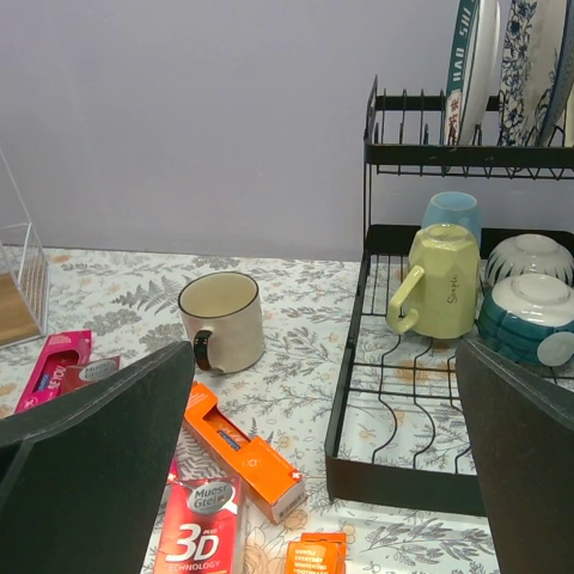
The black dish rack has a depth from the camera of 345 mm.
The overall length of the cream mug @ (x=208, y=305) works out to 116 mm.
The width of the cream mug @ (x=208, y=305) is 82 mm.
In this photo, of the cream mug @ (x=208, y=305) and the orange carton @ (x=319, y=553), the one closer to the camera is the orange carton.
